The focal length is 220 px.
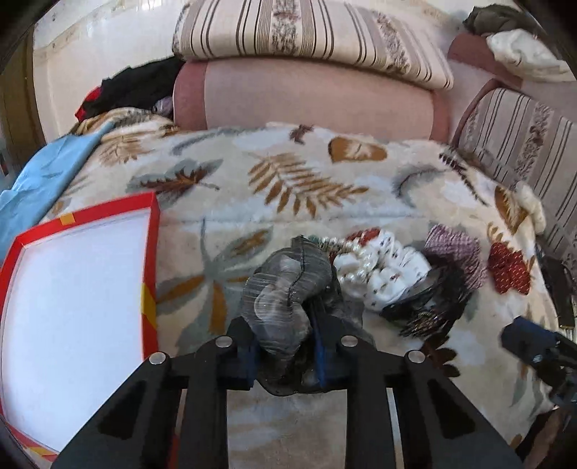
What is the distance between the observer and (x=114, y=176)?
0.280 m

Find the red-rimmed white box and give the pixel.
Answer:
(72, 289)

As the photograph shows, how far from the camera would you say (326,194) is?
272 mm

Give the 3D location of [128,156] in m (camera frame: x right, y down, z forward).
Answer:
(-0.311, -0.168, 0.331)

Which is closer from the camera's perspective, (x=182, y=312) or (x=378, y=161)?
(x=182, y=312)

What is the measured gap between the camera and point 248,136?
39.8 cm

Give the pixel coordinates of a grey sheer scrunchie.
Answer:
(285, 289)

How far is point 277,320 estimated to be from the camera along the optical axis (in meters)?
0.086

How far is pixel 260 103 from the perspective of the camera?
445mm

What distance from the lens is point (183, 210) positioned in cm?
23.2

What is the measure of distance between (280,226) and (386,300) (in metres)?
0.128

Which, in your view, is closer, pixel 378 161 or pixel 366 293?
pixel 366 293

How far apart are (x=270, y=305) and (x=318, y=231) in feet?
0.490

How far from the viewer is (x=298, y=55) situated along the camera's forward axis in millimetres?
369

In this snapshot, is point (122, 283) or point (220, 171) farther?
point (220, 171)

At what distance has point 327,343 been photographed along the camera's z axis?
7.8cm

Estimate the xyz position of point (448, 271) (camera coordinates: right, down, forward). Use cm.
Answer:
(14.8, 2.8, 16.3)

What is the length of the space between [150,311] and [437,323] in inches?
8.81

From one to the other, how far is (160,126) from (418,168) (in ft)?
1.928
